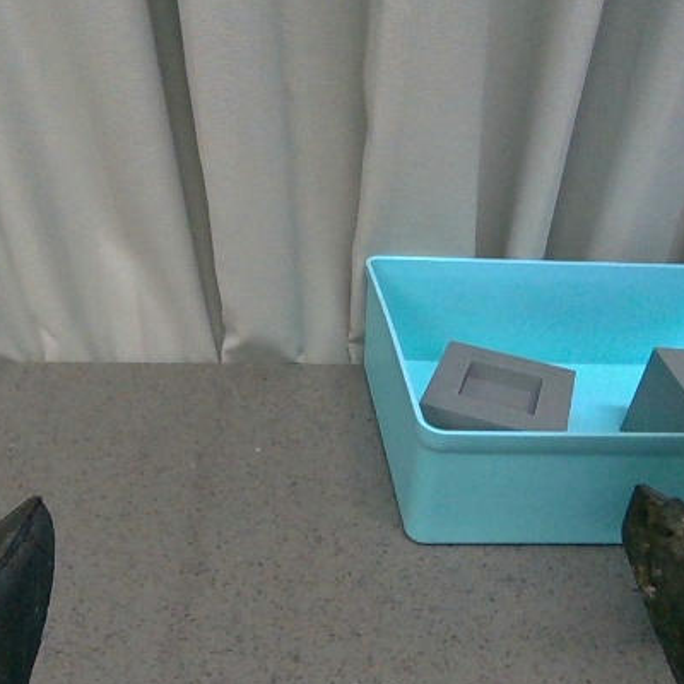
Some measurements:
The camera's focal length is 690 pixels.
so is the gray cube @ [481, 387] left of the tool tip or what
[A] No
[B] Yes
A

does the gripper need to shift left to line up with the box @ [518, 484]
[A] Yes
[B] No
B

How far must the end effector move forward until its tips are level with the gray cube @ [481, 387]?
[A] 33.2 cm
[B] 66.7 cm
A

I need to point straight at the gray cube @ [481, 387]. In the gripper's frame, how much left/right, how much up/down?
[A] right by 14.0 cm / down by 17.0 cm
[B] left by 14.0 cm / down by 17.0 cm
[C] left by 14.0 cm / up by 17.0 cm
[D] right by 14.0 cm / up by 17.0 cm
A

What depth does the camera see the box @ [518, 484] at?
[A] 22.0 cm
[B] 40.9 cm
B

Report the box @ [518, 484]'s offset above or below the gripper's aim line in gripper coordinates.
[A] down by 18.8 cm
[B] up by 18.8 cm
A

